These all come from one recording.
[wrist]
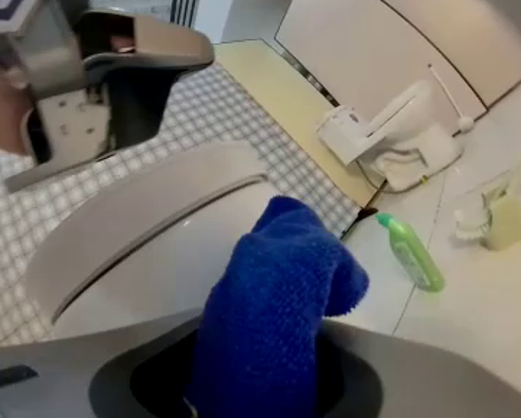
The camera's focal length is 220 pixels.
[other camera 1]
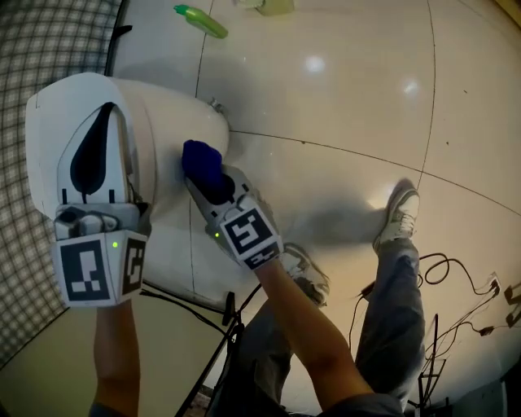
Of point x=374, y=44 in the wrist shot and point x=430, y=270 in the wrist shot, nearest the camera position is point x=430, y=270 in the wrist shot.
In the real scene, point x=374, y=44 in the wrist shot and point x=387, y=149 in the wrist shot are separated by 77 centimetres, point to point.
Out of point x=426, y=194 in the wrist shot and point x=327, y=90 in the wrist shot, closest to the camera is point x=426, y=194 in the wrist shot.
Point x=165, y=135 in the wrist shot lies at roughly 95 centimetres from the camera.
